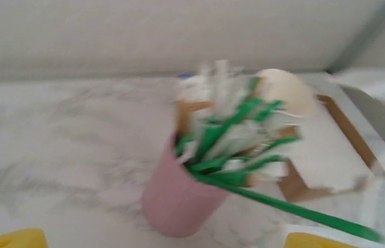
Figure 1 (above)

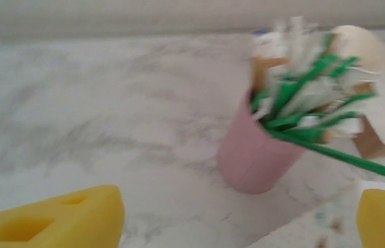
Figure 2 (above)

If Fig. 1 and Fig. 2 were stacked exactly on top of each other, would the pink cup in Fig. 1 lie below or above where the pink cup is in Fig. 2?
Below

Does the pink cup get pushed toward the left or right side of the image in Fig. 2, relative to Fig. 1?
Right

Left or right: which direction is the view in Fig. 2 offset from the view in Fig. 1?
Left

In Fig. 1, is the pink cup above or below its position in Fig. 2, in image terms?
Below

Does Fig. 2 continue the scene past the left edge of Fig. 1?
Yes

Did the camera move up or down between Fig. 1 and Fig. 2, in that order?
Down

